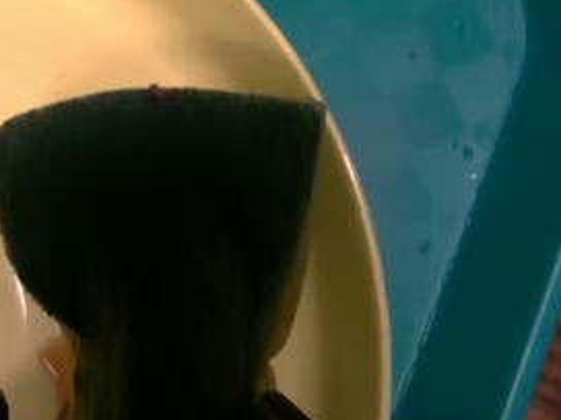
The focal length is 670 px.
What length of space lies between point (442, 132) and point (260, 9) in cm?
4.5

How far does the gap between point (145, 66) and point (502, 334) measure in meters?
0.08

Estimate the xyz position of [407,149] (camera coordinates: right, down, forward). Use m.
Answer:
(0.024, -0.012, 0.141)

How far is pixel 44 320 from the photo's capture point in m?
0.12

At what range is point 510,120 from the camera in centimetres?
14.4

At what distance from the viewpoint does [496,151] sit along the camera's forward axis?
144 millimetres

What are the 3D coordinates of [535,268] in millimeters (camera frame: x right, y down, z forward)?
(43, 10, 129)

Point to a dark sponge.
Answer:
[153,227]

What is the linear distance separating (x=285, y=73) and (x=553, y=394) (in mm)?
80

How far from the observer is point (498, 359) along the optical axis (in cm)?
12.8

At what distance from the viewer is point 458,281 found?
5.49 inches

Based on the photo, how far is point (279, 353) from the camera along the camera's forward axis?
0.13 meters

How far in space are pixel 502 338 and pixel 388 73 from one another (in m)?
0.05

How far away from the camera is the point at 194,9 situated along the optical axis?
0.418 ft

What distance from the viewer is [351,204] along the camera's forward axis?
0.415ft
